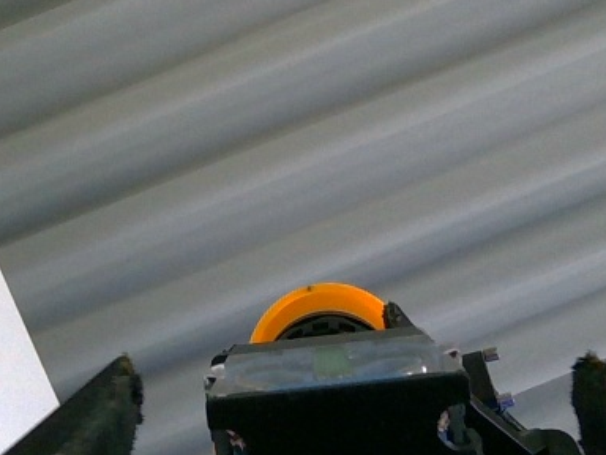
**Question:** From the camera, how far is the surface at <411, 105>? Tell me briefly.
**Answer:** The surface at <411, 105> sits about 87.1 cm away.

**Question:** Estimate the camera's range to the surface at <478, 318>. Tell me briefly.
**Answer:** Maybe 89.7 cm.

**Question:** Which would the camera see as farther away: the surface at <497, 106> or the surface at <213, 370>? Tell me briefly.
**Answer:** It would be the surface at <497, 106>.

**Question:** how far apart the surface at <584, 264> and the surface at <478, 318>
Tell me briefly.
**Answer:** The distance is about 17.1 cm.

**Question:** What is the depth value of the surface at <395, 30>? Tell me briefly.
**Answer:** The depth is 86.2 cm.

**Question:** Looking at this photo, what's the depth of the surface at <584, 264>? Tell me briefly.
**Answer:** The surface at <584, 264> sits about 90.5 cm away.

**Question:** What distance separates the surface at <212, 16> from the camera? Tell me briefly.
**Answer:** Close to 84.4 cm.

